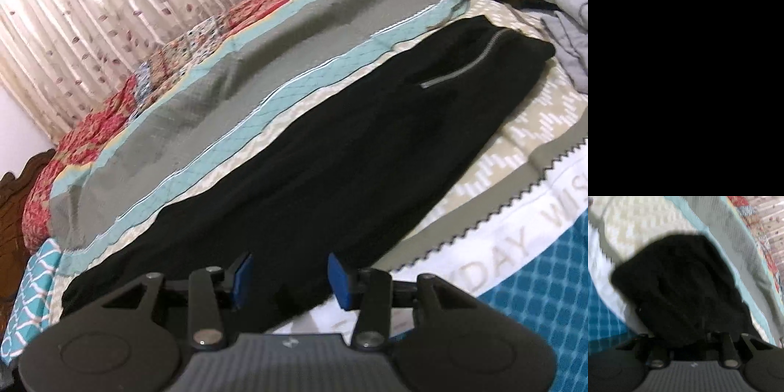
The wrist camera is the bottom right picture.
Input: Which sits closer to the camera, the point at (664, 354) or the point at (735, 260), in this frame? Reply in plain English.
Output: The point at (664, 354) is nearer the lens.
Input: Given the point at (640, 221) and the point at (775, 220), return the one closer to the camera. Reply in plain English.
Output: The point at (640, 221) is in front.
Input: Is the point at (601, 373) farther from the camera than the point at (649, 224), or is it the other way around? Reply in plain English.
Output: The point at (649, 224), by depth.
